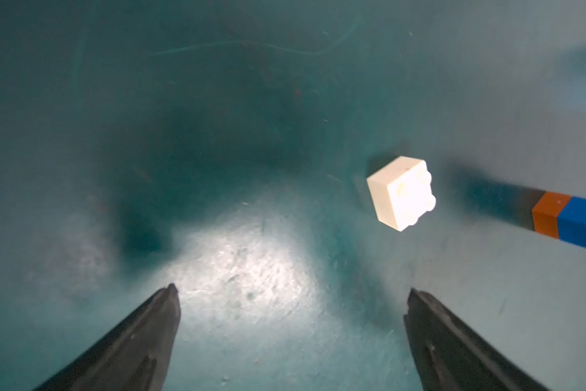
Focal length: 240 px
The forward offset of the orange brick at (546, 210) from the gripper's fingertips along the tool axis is 13.3 cm.
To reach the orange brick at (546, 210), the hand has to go right.
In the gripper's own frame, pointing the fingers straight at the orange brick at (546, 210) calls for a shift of 25.0 cm to the right and 5.3 cm down.
